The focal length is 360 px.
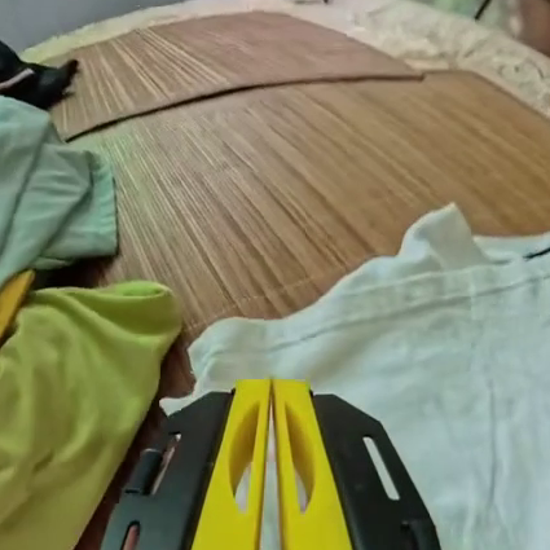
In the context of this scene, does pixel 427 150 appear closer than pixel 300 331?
No

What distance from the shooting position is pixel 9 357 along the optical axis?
22.7 centimetres

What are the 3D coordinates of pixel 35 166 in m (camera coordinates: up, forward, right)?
(0.149, 0.389, -0.280)

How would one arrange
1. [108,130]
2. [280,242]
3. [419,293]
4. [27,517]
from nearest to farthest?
[27,517] → [419,293] → [280,242] → [108,130]

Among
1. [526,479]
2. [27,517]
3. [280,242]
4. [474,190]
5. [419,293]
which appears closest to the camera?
[27,517]

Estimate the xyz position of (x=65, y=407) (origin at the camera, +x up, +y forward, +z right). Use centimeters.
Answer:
(-8.8, 23.0, -15.6)

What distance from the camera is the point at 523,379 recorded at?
0.941ft

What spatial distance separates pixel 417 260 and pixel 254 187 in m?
0.227

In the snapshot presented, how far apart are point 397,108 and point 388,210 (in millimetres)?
345

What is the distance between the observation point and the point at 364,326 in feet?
1.020

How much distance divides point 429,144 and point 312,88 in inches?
10.10

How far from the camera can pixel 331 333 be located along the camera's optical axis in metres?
0.305

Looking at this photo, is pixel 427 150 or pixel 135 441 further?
pixel 427 150

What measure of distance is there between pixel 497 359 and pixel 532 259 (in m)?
0.172

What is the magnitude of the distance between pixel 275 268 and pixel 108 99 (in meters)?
0.582

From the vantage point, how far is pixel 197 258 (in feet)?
1.271

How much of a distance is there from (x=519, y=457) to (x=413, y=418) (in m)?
0.105

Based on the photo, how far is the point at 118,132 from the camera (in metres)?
0.580

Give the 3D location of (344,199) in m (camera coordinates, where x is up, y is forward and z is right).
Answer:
(0.096, 0.458, 0.085)

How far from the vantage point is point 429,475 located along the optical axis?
0.227m

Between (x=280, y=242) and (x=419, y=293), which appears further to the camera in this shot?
(x=280, y=242)

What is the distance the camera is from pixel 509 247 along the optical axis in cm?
41.0

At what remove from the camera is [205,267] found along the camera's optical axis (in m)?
0.379
